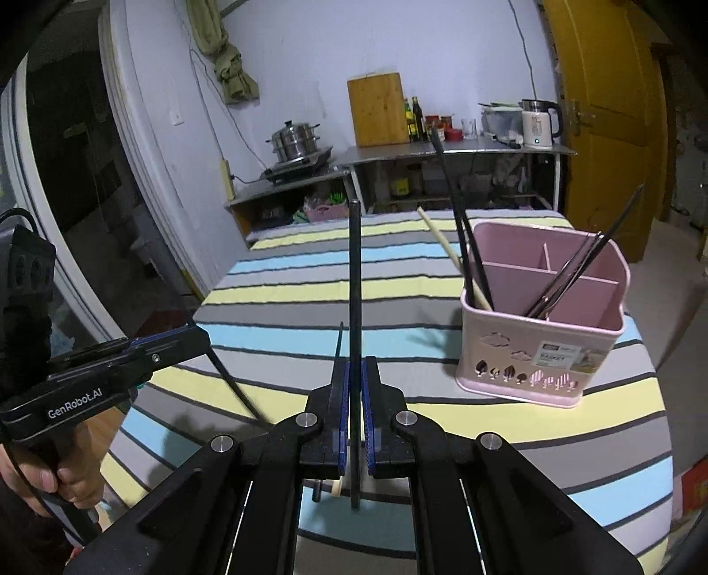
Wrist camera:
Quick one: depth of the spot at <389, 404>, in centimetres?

9

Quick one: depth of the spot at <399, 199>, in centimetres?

150

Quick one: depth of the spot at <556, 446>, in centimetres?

17

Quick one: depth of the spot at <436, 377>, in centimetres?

27

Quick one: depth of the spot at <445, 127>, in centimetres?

123

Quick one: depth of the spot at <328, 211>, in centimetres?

130

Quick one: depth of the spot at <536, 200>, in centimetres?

122

